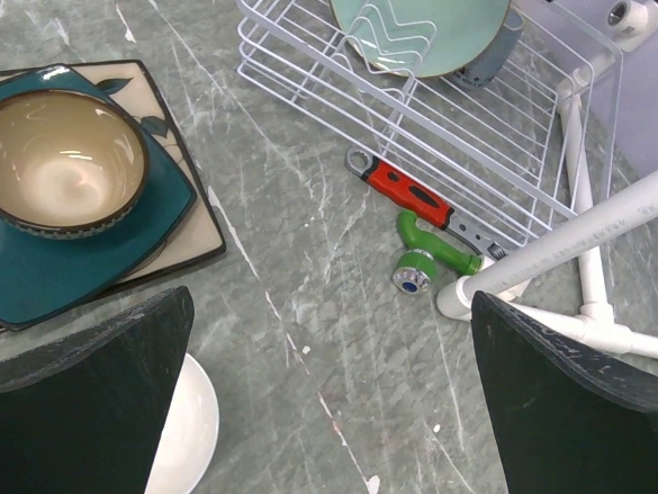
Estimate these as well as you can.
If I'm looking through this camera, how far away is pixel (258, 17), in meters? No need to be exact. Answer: Roughly 0.41 meters from the viewpoint.
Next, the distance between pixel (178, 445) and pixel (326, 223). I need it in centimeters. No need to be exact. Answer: Straight line: 24 centimeters.
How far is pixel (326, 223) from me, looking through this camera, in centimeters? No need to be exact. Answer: Somewhere near 49 centimeters.
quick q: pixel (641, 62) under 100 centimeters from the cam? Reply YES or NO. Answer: YES
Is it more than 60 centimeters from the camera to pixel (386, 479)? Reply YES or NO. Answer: NO
